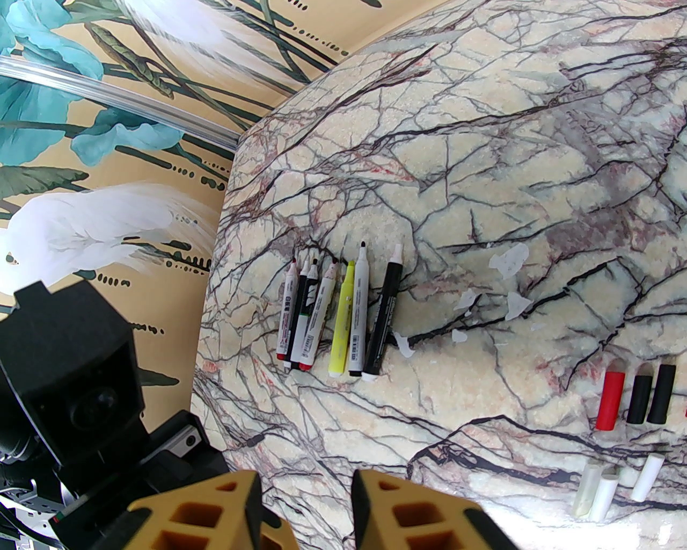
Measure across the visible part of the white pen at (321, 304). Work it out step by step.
Real span ≈ 13.0 cm
Endpoints: (303, 370), (334, 259)
Span in pixels = √((334 − 303)² + (370 − 259)²) = 115 px
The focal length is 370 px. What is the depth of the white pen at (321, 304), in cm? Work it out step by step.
Depth = focal length × real span ÷ span in pixels = 370 × 13.0 ÷ 115 = 41.8 cm
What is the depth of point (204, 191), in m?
0.806
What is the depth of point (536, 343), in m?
0.218
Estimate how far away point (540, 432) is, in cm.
19.6
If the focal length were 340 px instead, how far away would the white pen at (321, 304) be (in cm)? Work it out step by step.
Depth = focal length × real span ÷ span in pixels = 340 × 13.0 ÷ 115 = 38.4 cm
